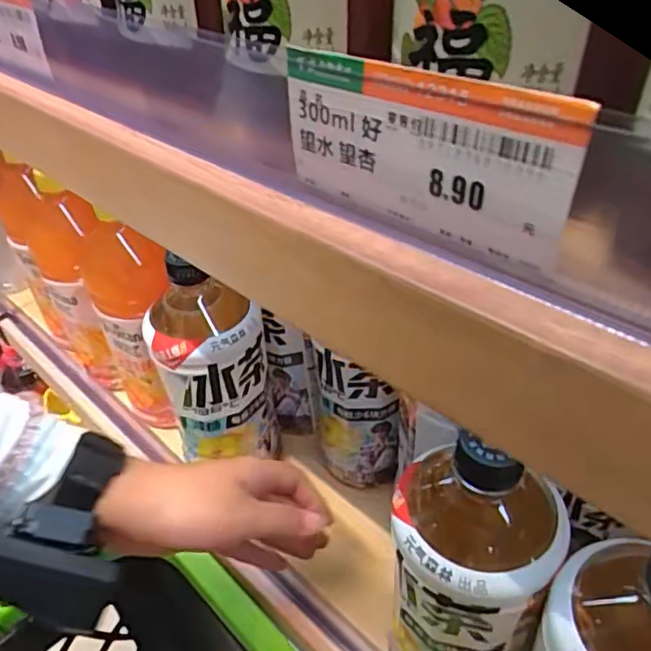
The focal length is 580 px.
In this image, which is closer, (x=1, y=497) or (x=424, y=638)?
(x=1, y=497)

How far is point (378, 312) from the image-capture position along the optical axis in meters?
0.15

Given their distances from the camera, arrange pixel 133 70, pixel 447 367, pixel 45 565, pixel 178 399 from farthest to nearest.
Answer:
pixel 178 399 → pixel 45 565 → pixel 133 70 → pixel 447 367

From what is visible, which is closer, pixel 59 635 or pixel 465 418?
pixel 465 418

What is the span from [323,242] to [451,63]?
0.170 ft

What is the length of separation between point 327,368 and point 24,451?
0.21 m

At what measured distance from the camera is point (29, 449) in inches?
11.08

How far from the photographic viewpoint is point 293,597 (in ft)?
1.40

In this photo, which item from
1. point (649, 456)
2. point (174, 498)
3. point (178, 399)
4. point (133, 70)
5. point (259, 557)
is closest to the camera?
point (649, 456)

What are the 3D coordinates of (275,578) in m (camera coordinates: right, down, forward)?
(-0.037, 0.189, 0.435)

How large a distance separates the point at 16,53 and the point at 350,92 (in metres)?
0.22

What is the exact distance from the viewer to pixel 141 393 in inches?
21.56

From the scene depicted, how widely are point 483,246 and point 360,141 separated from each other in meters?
0.04

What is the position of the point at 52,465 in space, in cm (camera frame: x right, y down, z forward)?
(-13.6, 7.0, 29.1)

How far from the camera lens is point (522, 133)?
0.389ft

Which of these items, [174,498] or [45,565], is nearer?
[45,565]

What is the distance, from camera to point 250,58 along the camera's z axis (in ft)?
0.55

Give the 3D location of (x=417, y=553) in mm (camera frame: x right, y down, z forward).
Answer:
(43, 108, 275)

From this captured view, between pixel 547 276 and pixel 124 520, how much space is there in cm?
25.9

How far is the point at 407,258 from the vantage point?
14.4 cm

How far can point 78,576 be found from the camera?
10.76 inches

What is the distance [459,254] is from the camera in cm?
14.4

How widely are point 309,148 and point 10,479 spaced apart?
0.728 feet
